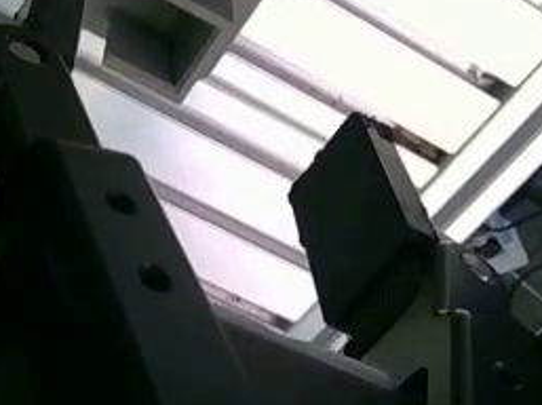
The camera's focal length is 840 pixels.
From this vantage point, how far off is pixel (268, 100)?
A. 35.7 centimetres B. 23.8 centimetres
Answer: A
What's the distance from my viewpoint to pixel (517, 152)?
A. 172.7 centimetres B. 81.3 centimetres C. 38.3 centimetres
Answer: C
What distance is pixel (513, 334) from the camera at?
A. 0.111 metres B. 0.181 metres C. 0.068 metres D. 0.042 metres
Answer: A
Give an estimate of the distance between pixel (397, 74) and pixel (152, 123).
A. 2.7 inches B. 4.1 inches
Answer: B
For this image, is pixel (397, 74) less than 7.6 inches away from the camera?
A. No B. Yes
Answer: A
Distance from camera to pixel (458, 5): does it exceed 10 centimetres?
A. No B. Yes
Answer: B
